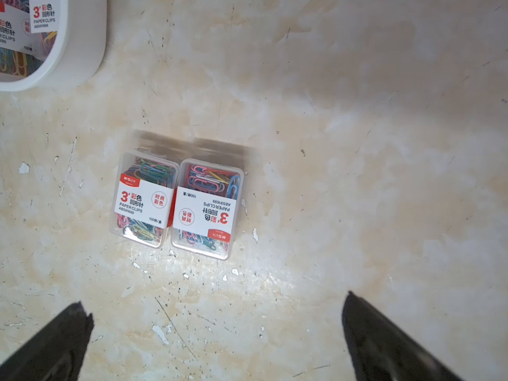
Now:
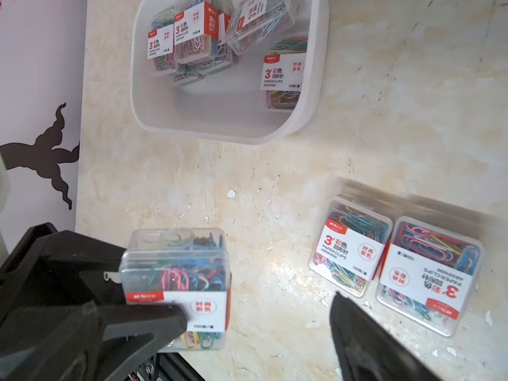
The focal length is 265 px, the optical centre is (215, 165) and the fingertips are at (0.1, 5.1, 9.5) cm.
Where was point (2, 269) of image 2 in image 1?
out of view
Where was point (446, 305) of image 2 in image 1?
[221, 231]
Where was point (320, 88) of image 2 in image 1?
[105, 32]
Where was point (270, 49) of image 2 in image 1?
out of view
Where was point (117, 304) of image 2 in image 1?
out of view
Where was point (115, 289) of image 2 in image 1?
out of view
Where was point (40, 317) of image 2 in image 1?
out of view
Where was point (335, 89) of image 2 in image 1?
[123, 35]
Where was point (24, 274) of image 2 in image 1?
out of view
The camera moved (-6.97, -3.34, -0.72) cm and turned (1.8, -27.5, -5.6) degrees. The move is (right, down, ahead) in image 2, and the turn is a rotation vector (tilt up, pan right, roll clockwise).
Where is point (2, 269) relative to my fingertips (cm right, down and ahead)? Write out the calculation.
Same point in image 1: out of view, so can't triangulate
Estimated depth ≈ 14.7 cm
Right of the camera ≈ -11.8 cm
Down from the camera ≈ 5.4 cm
From the fingertips = (right, down, depth) - fingertips = (-11.8, 5.4, 14.7) - (0.1, 5.1, 9.5) = (-11.9, 0.3, 5.2) cm
Would closing now pinch that exact spot? no
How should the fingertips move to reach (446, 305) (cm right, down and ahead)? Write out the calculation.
Same point in image 1: (221, 231)
Lens distortion: small
Corrected for the turn = (221, 231) rotated by (-1.8, 27.5, 5.6) degrees = (353, 257)
Parallax in x = 353 - 446 = -93 px
Pixels from centre = 353 - 215 = 138 px
Depth = (focal length * move right - pixels from centre * move ahead) / parallax = (265 * (-6.97) - 138 * (-0.72)) / (-93) = (-1847.05 - (-99.36)) / (-93) = -1747.69 / (-93) = 18.8 cm
Right of the camera ≈ 16.5 cm
Down from the camera ≈ 9.3 cm
From the fingertips = (right, down, depth) - fingertips = (16.5, 9.3, 18.8) - (0.1, 5.1, 9.5) = (16.4, 4.2, 9.3) cm
Would closing now pinch that exact spot? no
